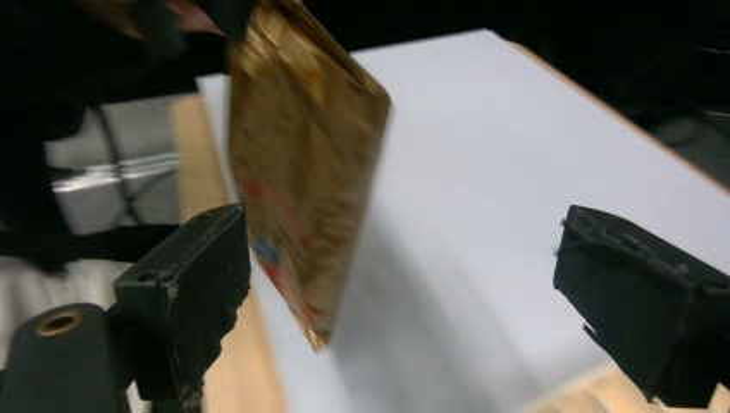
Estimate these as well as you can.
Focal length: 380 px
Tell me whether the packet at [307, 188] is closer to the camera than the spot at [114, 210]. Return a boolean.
true
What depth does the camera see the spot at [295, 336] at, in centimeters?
29.4
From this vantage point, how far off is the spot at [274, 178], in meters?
0.147
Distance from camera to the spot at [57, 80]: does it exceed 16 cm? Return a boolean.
true
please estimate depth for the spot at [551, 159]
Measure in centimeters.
44.1
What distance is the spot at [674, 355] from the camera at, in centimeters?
6.1
